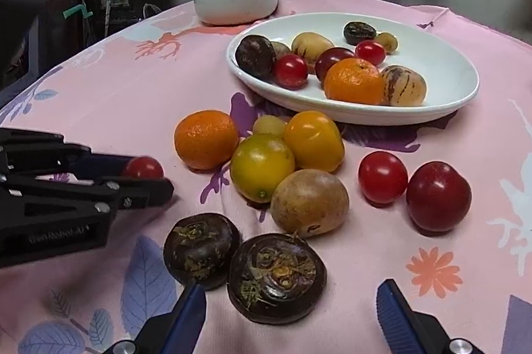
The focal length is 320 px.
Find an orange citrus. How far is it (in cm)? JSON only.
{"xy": [207, 137], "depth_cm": 19.8}
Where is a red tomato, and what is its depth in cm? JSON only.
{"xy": [381, 174], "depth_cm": 18.2}
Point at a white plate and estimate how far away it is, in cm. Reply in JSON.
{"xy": [452, 79], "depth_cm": 28.0}
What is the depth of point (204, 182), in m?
0.210
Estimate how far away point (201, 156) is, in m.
0.202
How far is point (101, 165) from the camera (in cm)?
17.5
